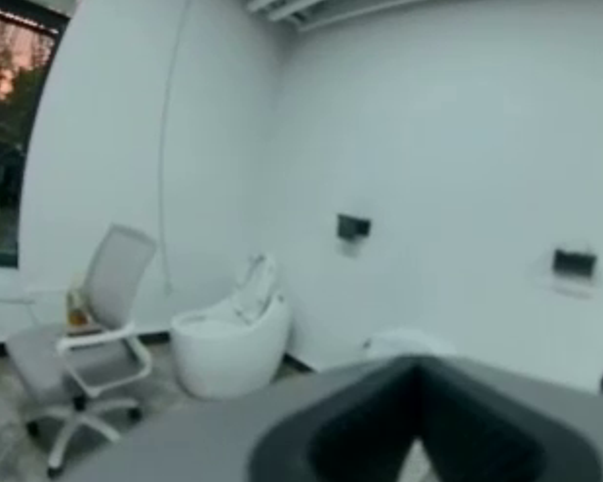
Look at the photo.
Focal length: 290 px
Q: what is distance of the spot at pixel (582, 326) to the camera
A: I'd estimate 0.8 m.
Q: Between the spot at pixel (379, 207) and the spot at pixel (582, 326), how far is it?
A: Roughly 1.1 m in a straight line.
Q: Say the depth of the spot at pixel (268, 34).
A: 2.1 m.
